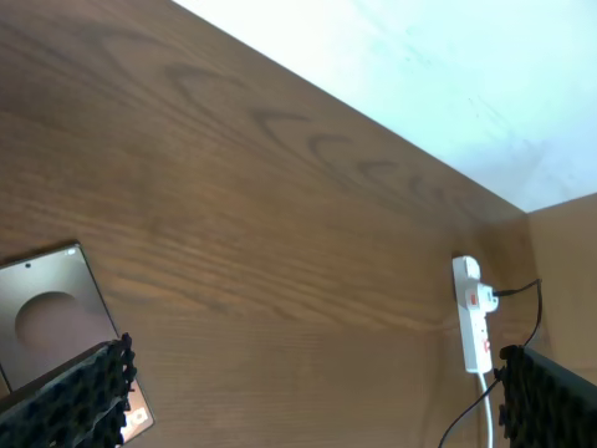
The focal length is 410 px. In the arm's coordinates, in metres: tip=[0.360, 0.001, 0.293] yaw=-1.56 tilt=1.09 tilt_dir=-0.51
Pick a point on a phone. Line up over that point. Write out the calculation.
Phone: pixel (42, 316)
Where the gripper would land: (43, 388)
Gap right in the image ≈ -0.015 m
Gap up in the image ≈ 0.049 m
Image right, in the arm's axes = (cos(yaw), sin(yaw)) = (cos(-1.56), sin(-1.56)) = (0.011, -1.000)
Image up, in the arm's axes = (-sin(yaw), cos(yaw)) = (1.000, 0.011)
Move = gap right × image right + gap up × image up = -0.015 × (0.011, -1.000) + 0.049 × (1.000, 0.011) = (0.049, 0.016) m
New position = tip + move = (0.360, 0.001) + (0.049, 0.016) = (0.409, 0.017) m
Distance to move = √(0.049² + 0.016²) = 0.052 m
Lined up to begin with (within 0.02 m)? 0.052 ≥ 0.02, so no
